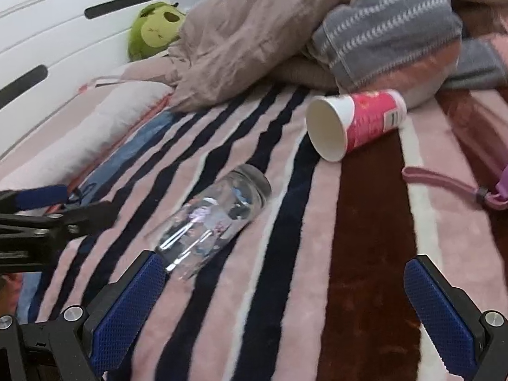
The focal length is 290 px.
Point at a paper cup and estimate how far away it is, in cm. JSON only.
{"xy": [340, 124], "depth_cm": 30.7}
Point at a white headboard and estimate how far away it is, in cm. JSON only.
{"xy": [85, 48], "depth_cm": 81.5}
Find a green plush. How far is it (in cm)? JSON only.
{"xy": [159, 21], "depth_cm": 103.6}
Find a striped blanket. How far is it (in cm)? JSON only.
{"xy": [296, 348], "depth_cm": 18.5}
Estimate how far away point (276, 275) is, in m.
0.242
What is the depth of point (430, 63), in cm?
35.8
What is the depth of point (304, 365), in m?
0.172
